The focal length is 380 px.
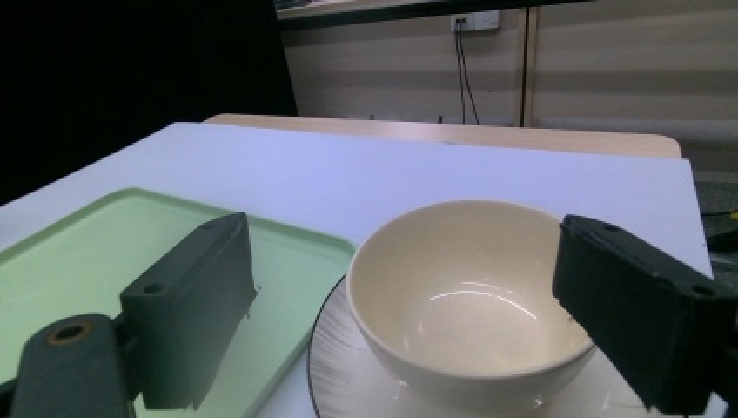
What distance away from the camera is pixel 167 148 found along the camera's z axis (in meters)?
0.623

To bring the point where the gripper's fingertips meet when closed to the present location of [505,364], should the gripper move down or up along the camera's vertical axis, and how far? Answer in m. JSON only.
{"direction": "down", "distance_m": 0.073}

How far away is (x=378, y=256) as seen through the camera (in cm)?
21.4

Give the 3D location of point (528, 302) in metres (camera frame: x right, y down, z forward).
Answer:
(0.093, 0.053, 0.218)

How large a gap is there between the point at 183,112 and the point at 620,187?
1.055 m

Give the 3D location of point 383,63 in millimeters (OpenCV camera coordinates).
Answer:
(74, -665, 1713)

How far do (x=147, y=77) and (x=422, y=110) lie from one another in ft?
3.772

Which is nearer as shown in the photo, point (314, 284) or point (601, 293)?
point (601, 293)

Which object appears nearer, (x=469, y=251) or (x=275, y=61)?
(x=469, y=251)

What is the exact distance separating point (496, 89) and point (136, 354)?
164.6cm

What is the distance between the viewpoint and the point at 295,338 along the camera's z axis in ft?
0.819

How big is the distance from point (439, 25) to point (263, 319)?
1.510 m

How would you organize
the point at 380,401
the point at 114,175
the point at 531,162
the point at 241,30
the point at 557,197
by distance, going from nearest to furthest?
1. the point at 380,401
2. the point at 557,197
3. the point at 531,162
4. the point at 114,175
5. the point at 241,30

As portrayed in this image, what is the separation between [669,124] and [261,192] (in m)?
1.501

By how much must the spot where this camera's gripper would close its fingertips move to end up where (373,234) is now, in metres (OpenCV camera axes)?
(-0.006, 0.005, 0.101)

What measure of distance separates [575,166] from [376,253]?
0.268 meters

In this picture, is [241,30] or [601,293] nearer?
[601,293]

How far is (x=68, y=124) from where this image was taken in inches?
32.33

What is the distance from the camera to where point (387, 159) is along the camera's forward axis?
458mm

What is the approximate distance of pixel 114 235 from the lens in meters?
0.404

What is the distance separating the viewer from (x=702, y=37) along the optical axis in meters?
1.143

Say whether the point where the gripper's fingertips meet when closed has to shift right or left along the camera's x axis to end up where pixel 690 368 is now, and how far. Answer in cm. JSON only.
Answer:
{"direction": "right", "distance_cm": 4.8}

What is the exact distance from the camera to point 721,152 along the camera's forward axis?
1304 millimetres

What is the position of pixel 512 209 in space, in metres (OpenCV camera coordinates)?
(0.082, 0.000, 0.213)

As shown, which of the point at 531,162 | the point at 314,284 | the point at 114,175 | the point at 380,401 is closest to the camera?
the point at 380,401

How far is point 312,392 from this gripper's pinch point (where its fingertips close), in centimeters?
12.0

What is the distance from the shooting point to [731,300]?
0.062 metres
